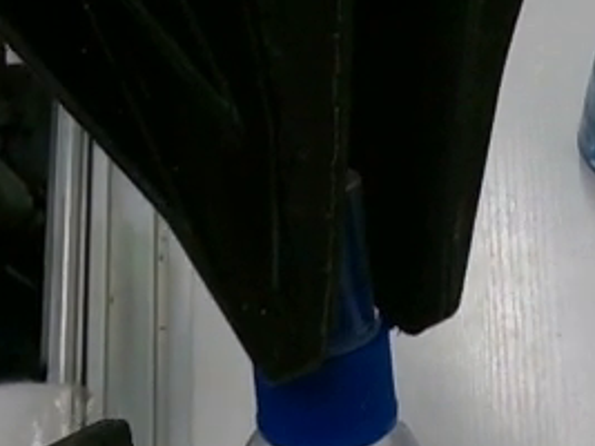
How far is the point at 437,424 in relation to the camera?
0.45m

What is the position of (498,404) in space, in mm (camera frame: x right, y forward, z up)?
(105, 443, -95)

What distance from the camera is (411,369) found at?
460 millimetres

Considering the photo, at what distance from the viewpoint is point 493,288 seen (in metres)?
0.47

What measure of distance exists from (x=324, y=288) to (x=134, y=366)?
39.8 centimetres

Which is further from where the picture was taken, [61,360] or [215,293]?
[61,360]

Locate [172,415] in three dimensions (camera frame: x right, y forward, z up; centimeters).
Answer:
(-6.7, 47.8, -10.5)

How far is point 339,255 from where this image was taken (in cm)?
11.6

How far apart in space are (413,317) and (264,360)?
24 millimetres

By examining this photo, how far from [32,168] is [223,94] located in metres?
0.46

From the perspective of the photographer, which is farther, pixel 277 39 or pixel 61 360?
pixel 61 360

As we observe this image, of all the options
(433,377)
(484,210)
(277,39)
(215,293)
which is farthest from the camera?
(484,210)

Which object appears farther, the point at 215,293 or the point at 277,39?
the point at 215,293

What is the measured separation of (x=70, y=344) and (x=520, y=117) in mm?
285

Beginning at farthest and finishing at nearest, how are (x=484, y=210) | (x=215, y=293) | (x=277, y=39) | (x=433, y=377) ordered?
(x=484, y=210)
(x=433, y=377)
(x=215, y=293)
(x=277, y=39)

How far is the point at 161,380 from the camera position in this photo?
488 millimetres

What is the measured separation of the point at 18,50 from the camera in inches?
4.81

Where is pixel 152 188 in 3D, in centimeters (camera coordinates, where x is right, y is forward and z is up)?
(-1.9, 12.3, 0.4)

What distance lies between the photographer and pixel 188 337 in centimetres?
49.4

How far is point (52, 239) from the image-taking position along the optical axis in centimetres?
52.0

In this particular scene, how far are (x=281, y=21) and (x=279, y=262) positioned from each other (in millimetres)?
31

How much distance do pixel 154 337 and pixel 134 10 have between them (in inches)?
15.74

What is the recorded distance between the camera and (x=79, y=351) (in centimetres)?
50.2
